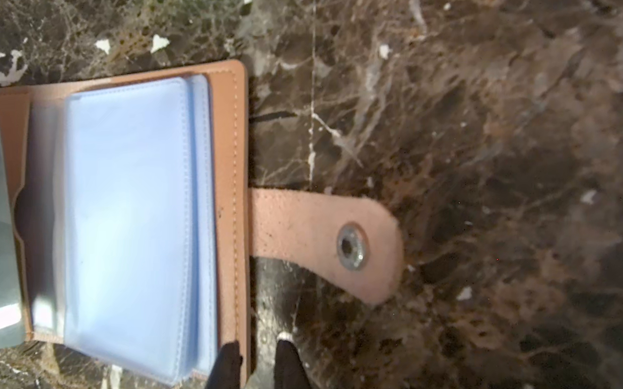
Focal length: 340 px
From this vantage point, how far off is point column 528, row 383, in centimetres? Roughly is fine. 10 centimetres
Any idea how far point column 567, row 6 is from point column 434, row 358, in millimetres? 95 millimetres
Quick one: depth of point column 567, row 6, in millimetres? 97 millimetres
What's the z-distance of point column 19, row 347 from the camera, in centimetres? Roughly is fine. 14 centimetres
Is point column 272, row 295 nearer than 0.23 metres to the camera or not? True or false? True
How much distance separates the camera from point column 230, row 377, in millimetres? 78 millimetres
